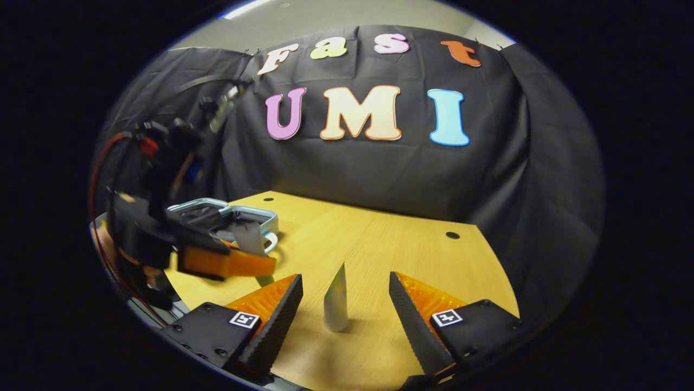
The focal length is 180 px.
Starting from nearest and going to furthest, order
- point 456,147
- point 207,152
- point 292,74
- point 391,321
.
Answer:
point 391,321
point 456,147
point 292,74
point 207,152

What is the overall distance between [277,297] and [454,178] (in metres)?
0.77

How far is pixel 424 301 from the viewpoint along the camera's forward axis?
0.304 feet

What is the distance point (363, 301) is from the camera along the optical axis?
29.9cm

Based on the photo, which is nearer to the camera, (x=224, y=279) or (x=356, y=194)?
(x=224, y=279)

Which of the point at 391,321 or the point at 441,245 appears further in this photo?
the point at 441,245

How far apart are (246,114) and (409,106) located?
3.247 feet

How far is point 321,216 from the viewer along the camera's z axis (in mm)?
711

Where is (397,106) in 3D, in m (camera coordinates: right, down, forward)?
(0.220, -0.466, 0.645)

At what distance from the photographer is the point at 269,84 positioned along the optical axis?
0.80 m

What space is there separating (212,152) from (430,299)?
1.38 metres

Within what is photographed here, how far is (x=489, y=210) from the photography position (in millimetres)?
622

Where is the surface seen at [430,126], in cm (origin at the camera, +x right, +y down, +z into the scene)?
(35.3, -35.3, 62.2)

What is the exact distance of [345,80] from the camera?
0.67 meters

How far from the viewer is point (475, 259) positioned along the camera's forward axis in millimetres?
400

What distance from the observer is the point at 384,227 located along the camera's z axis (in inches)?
25.14

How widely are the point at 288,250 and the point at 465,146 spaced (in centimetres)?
80.4

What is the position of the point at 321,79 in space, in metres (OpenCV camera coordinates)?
(-0.136, -0.717, 0.701)

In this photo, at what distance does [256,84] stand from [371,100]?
2.741 feet

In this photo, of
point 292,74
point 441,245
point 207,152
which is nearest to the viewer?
point 441,245

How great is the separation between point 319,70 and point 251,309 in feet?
3.52

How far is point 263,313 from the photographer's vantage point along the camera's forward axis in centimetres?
7.8
